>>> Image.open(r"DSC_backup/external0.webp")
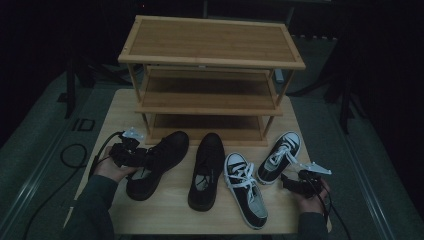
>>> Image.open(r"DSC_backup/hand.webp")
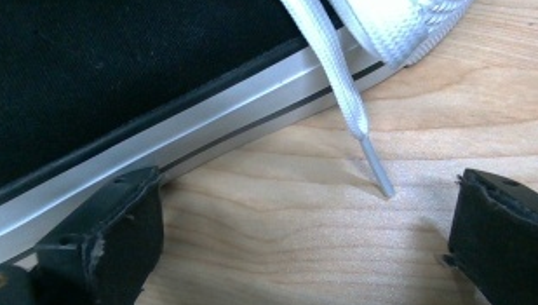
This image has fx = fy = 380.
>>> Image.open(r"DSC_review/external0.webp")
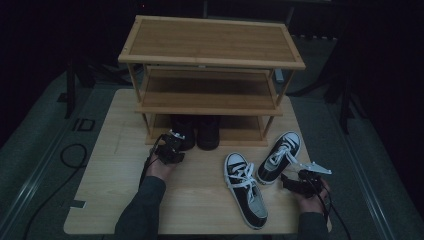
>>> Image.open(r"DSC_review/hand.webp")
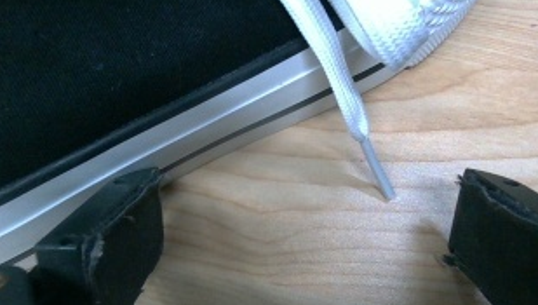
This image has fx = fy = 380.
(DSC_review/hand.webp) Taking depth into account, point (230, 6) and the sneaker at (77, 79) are 0.036m apart.
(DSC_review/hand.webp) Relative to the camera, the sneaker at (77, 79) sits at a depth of 0.076m.
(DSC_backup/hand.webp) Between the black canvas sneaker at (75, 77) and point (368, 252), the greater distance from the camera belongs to point (368, 252).
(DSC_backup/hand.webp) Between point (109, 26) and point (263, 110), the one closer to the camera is point (109, 26).
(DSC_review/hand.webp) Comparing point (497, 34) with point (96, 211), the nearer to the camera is point (96, 211).
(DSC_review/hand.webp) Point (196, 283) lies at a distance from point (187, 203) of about 0.023m.
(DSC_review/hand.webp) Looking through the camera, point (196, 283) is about 0.098m away.
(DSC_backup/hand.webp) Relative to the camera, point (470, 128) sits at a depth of 0.122m.
